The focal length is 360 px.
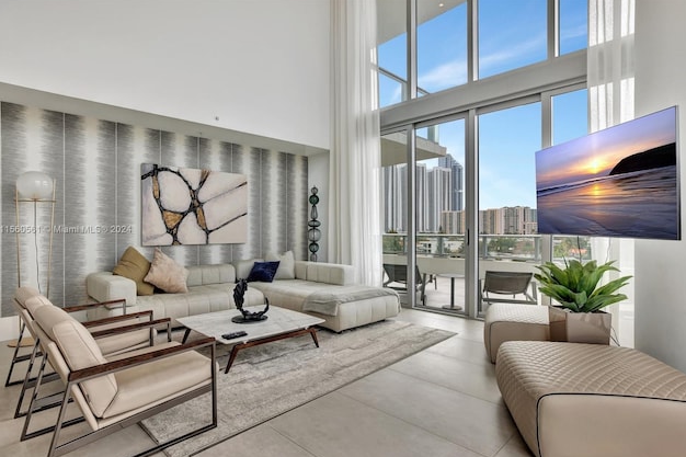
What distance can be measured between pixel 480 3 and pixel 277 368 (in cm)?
507

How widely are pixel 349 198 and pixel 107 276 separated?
336 cm

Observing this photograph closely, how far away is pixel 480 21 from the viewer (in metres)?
4.80

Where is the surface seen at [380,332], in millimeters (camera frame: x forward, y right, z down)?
(4008, 416, 1149)

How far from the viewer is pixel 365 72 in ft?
18.5

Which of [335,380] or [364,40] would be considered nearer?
[335,380]

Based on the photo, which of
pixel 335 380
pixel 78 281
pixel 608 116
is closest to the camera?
pixel 335 380

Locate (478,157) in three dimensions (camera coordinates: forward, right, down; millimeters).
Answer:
(4721, 1751, -921)

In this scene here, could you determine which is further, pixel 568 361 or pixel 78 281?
pixel 78 281

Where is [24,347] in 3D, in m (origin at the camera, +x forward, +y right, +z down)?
(3.44, -3.02, 1.14)

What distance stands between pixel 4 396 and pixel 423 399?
285 centimetres

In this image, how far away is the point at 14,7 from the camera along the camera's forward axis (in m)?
3.25

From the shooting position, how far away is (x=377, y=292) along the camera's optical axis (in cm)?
440

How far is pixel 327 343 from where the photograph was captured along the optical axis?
3619 mm

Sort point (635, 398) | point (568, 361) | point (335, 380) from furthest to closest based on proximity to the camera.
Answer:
point (335, 380) > point (568, 361) > point (635, 398)

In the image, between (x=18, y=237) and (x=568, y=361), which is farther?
(x=18, y=237)

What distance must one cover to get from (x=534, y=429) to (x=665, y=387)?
647mm

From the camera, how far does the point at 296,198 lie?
6316 millimetres

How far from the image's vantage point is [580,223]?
308 centimetres

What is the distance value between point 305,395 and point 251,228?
360 cm

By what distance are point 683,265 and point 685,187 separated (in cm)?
48

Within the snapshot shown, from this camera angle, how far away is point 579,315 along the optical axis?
8.31ft

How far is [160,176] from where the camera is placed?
15.6 ft
